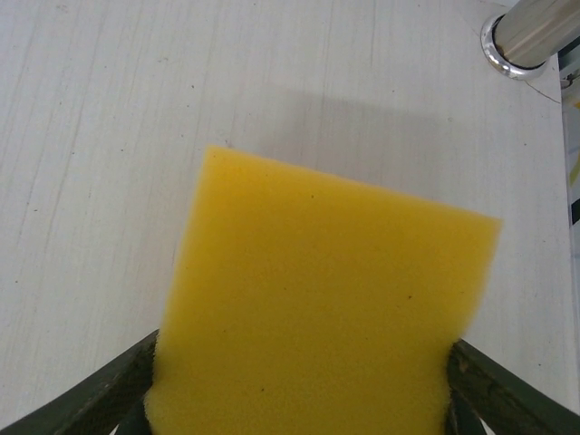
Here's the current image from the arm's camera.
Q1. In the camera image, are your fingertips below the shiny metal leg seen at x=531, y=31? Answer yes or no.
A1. yes

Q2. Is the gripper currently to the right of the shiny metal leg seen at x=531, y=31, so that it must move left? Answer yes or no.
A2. no

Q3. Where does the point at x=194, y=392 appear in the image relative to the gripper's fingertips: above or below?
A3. below

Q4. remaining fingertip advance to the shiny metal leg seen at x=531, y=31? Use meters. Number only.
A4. 0.082

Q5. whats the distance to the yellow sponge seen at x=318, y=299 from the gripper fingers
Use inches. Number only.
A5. 0.9

